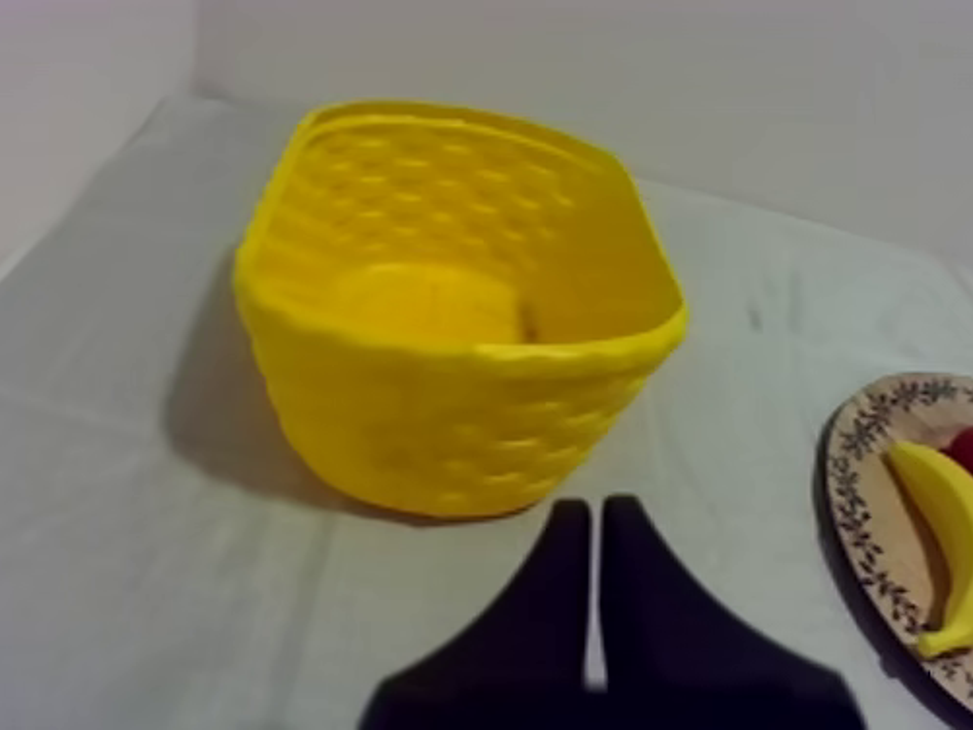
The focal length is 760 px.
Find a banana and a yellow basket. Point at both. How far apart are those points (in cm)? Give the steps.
Banana: at (950, 497), depth ≈ 39.2 cm
Yellow basket: at (461, 305), depth ≈ 46.7 cm
Offset across the image ≈ 31.0 cm
Depth offset = 46.7 - 39.2 = 7.5 cm
Total distance = √(offset across the image² + depth offset²) = √(31.0² + 7.5²) = 31.9 cm
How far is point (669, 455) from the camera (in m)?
0.41
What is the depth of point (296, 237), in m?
0.38
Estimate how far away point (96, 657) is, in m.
0.24
